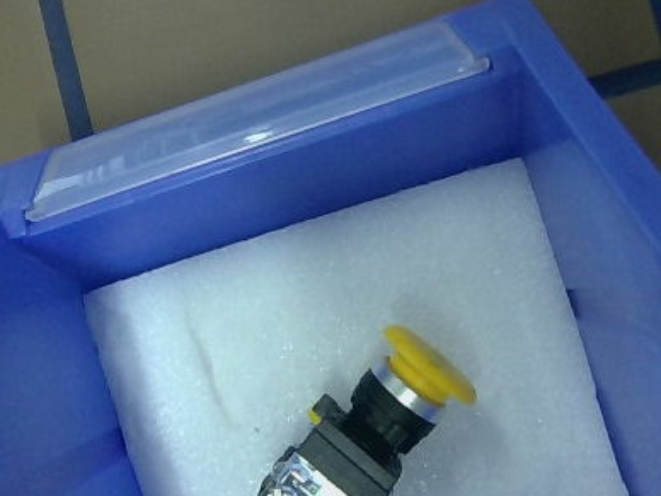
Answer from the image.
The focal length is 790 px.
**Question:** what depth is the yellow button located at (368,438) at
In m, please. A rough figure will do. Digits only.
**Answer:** 0.26

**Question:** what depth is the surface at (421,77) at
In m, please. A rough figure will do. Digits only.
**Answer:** 0.25

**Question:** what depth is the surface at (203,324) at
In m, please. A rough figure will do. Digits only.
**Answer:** 0.29

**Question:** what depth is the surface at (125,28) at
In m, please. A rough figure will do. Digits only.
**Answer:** 0.33

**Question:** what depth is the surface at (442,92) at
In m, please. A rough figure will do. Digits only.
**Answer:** 0.25

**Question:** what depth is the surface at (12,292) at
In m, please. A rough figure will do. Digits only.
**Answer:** 0.25

